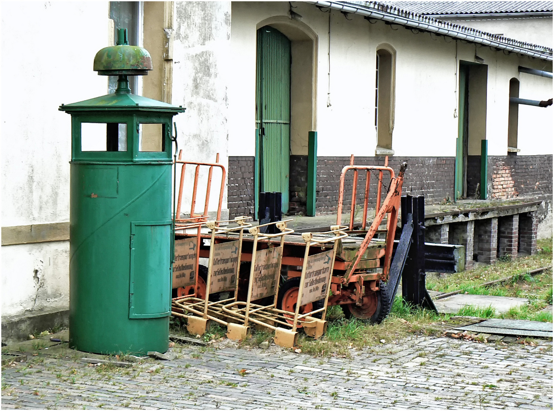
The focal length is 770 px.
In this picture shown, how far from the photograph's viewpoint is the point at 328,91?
13.3m

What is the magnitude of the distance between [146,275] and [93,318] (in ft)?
1.81

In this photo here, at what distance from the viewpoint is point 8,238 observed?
21.8 ft

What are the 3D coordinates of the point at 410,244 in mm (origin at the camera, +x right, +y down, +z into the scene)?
(1478, 431, 8492)

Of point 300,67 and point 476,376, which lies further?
point 300,67

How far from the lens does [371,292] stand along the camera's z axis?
7.74 metres

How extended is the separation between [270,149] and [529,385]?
744cm

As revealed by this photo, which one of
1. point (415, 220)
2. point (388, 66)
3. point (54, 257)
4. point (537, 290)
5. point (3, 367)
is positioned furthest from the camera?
point (388, 66)

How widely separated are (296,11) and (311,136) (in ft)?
6.75

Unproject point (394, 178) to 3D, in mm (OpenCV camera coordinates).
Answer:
(1166, -270, 7637)

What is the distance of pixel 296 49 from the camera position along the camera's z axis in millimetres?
13000

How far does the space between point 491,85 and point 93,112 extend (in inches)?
577

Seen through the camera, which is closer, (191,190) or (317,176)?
(191,190)

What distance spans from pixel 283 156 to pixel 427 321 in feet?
17.9

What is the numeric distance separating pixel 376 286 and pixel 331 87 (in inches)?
250

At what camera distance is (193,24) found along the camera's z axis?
880 centimetres

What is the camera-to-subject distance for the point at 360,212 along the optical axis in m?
13.7

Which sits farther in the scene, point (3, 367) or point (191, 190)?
point (191, 190)

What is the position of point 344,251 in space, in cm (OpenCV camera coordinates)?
(65, 44, 741)

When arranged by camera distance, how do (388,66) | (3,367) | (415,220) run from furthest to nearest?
(388,66), (415,220), (3,367)

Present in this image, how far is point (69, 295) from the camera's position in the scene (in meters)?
6.85

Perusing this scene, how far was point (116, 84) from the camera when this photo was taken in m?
8.02

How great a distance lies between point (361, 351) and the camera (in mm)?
6836
